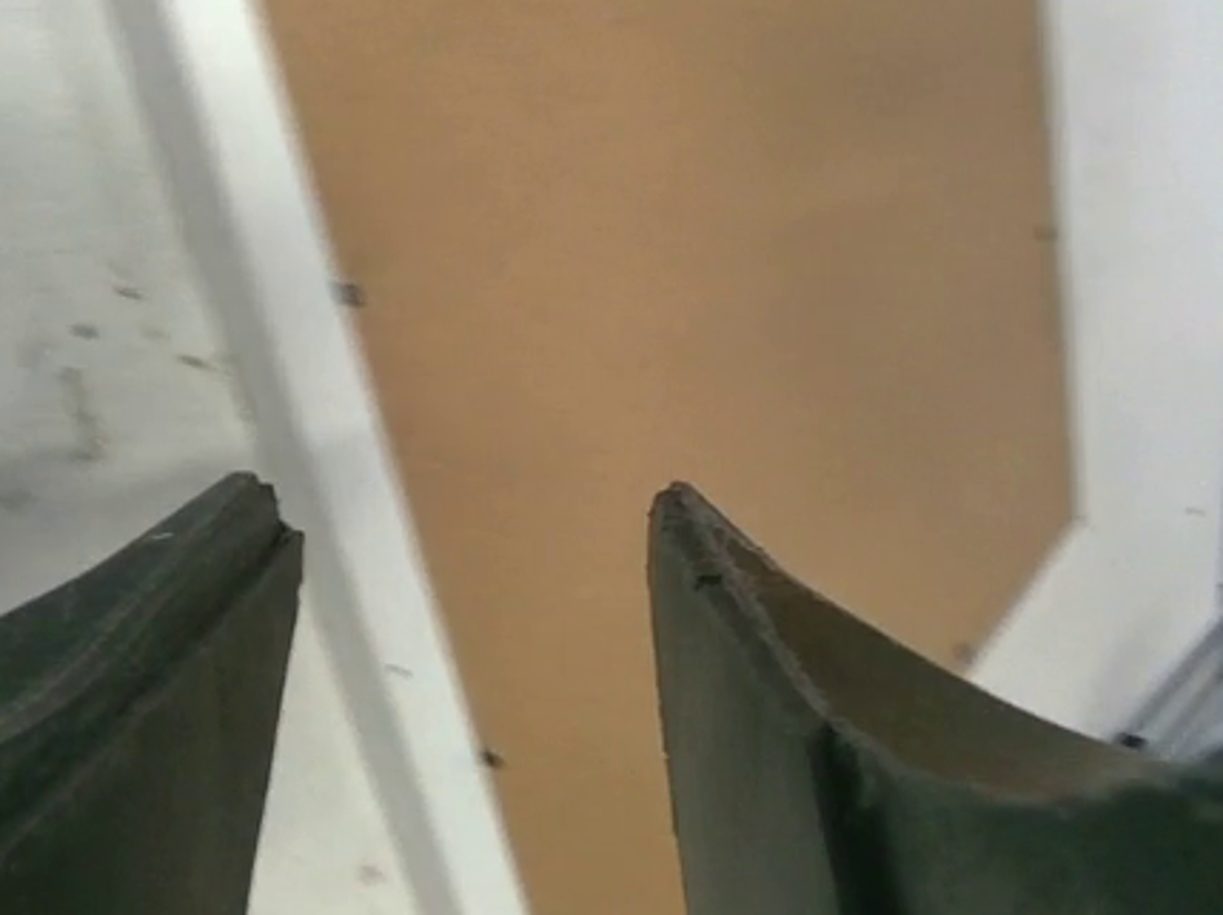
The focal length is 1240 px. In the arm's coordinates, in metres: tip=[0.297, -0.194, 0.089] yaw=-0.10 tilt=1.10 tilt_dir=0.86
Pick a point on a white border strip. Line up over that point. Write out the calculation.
White border strip: at (337, 500)
Going straight down, the gripper lands at: (142, 444)
Error right in the picture ≈ 0.034 m
Error up in the picture ≈ -0.012 m
Picture right, in the arm's axes = (cos(yaw), sin(yaw)) = (cos(-0.10), sin(-0.10)) = (0.995, -0.100)
Picture up, in the arm's axes = (-sin(yaw), cos(yaw)) = (0.100, 0.995)
Move = error right × picture right + error up × picture up = 0.034 × (0.995, -0.100) + (-0.012) × (0.100, 0.995) = (0.033, -0.015) m
Target = tip + move = (0.297, -0.194) + (0.033, -0.015) = (0.330, -0.209) m
Length of the move = √(0.033² + (-0.015)²) = 0.036 m
Lined up to begin with (within 0.02 m)? 0.036 ≥ 0.02, so no
